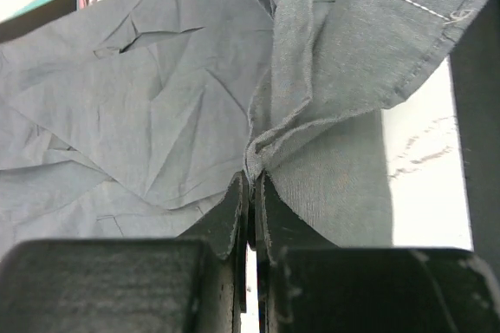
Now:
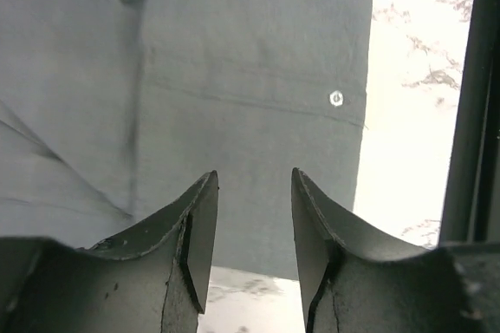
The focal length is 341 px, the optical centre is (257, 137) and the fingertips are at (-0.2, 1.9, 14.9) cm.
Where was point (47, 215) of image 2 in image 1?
[125, 221]
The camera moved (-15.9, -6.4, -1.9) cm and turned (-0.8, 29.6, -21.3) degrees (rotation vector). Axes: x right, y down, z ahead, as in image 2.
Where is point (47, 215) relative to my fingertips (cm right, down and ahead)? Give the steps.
Match in image 1: (125, 221)
Lens distortion: small
Corrected for the turn = (125, 221) rotated by (0.8, -29.6, 21.3) degrees = (-194, 132)
Parallax in x = -194 - 47 = -241 px
Pixels from centre = -194 - 257 = -451 px
Depth = (focal length × move right - pixels from centre × move ahead) / parallax = (341 × (-15.9) - (-451) × (-1.9)) / (-241) = (-5421.9 - 856.9) / (-241) = -6278.8 / (-241) = 26.1 cm
Right of the camera ≈ -16.3 cm
Down from the camera ≈ 6.0 cm
Offset = (right, down, depth) - fingertips = (-16.3, 6.0, 26.1) - (-0.2, 1.9, 14.9) = (-16.1, 4.1, 11.2) cm
Would the fingertips close on that exact spot? no
